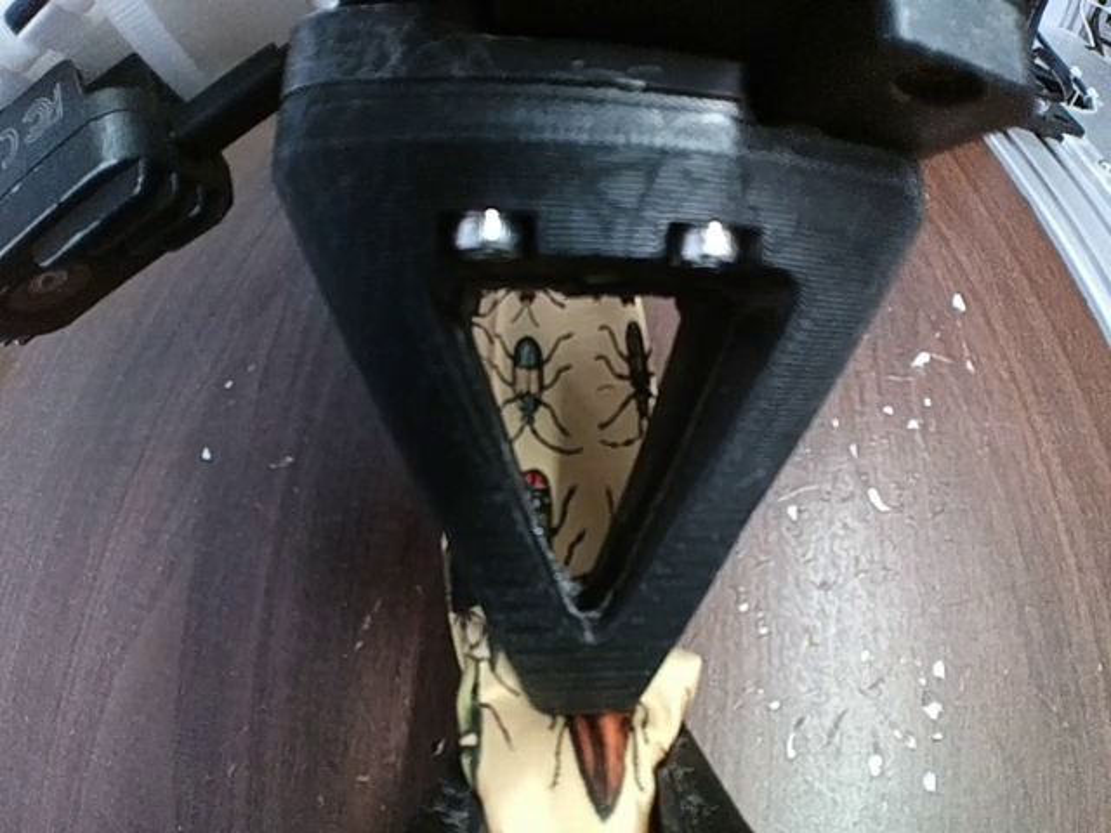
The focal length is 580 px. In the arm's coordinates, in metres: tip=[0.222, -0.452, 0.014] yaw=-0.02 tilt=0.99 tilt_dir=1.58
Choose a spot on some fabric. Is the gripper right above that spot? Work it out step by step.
Fabric: at (587, 762)
Going straight down, the gripper lands at: (576, 737)
Gap right in the picture ≈ 0.002 m
Gap up in the picture ≈ -0.004 m
Picture right, in the arm's axes = (cos(yaw), sin(yaw)) = (cos(-0.02), sin(-0.02)) = (1.000, -0.020)
Picture up, in the arm's axes = (-sin(yaw), cos(yaw)) = (0.020, 1.000)
Move = gap right * picture right + gap up * picture up = 0.002 * (1.000, -0.020) + (-0.004) * (0.020, 1.000) = (0.002, -0.004) m
Target = tip + move = (0.222, -0.452) + (0.002, -0.004) = (0.224, -0.456) m
Distance to move = sqrt(0.002^2 + (-0.004)^2) = 0.004 m
Lined up (within 0.02 m)? 0.004 < 0.02, so yes
